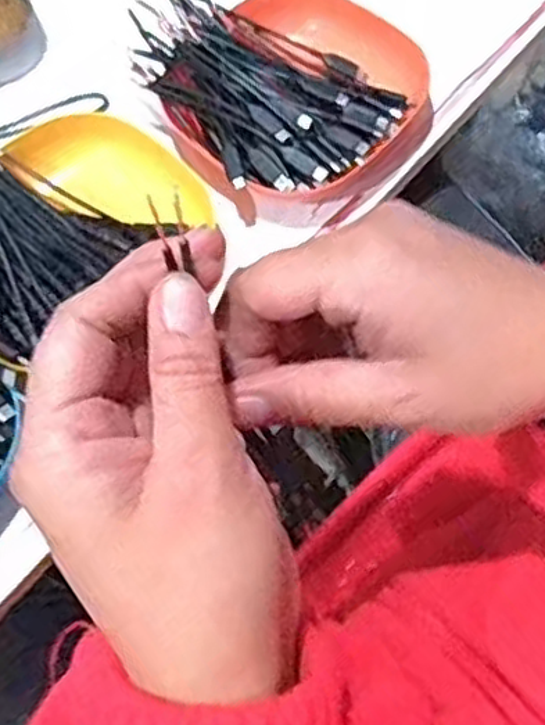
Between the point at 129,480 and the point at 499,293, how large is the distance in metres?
0.119

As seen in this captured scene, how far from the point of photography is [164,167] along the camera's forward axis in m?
0.481

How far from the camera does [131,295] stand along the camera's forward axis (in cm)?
26.4

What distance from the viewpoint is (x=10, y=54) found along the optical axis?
54.3 centimetres

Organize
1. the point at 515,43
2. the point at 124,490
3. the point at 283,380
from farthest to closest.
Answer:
the point at 515,43 > the point at 283,380 > the point at 124,490

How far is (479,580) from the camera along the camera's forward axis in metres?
0.351

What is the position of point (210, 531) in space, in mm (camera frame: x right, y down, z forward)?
(-15, 43, 238)

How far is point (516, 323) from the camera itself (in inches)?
10.11

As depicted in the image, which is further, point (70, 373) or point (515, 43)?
point (515, 43)

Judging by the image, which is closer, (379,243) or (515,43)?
(379,243)

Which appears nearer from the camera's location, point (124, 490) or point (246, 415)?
point (124, 490)

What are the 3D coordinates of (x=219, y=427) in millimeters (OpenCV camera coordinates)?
(-14, 17, 249)

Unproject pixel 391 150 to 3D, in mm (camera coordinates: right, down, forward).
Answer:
(67, -120, 478)

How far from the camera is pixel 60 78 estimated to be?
0.544m

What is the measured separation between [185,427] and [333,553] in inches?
10.99

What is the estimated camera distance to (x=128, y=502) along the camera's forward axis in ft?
0.793

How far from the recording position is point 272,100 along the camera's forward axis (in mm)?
473

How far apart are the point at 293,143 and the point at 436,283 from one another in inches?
9.00

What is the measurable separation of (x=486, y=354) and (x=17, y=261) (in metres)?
0.275

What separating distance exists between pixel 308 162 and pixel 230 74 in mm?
72

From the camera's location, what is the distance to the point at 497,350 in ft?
0.843

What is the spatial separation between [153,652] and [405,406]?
0.096m

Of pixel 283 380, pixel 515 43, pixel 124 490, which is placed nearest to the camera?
pixel 124 490
